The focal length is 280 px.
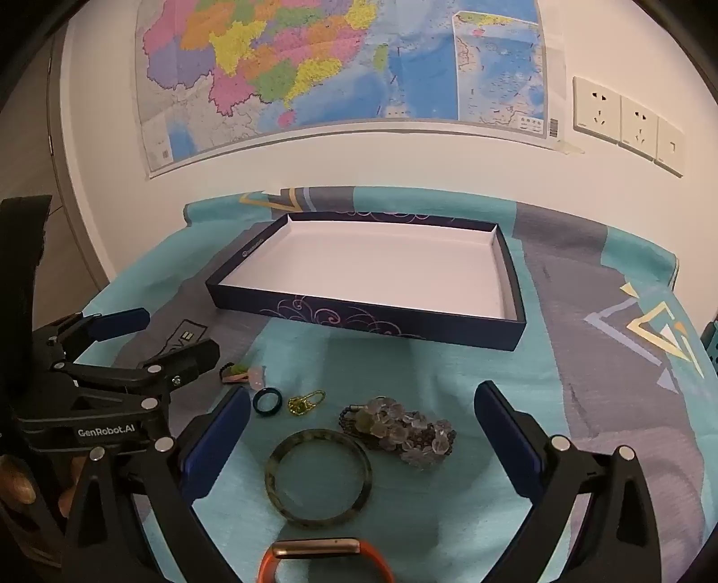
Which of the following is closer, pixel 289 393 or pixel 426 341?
pixel 289 393

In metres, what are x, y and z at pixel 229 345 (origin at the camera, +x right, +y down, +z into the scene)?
(-0.117, 0.032, 0.225)

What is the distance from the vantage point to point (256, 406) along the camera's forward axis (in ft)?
0.575

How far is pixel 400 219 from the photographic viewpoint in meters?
0.343

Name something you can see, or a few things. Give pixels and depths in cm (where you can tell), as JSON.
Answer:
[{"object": "box", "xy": [359, 316], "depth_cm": 21.5}, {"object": "orange band", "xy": [314, 554]}, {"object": "small rings", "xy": [238, 372]}, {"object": "small gold charm", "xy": [308, 402], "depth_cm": 17.7}, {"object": "mottled green bangle", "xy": [278, 485]}, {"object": "dark blue ring", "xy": [268, 402]}]

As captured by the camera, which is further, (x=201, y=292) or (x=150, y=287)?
(x=150, y=287)

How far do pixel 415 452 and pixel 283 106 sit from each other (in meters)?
0.506

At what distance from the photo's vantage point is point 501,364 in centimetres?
18.6

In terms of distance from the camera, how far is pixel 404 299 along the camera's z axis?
0.827 ft

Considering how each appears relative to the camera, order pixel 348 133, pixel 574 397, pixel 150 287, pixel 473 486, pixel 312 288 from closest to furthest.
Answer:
1. pixel 473 486
2. pixel 574 397
3. pixel 312 288
4. pixel 150 287
5. pixel 348 133

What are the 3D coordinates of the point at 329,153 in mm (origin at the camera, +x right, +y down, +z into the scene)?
(-51, -258, 398)

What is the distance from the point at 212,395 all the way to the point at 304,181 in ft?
1.284

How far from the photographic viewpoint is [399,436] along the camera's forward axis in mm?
136

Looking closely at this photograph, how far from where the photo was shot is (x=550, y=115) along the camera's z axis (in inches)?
9.63

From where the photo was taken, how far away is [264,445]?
0.154 m

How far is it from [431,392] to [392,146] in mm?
357

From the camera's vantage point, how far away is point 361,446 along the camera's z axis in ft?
0.496

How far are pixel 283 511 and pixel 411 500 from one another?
7.0cm
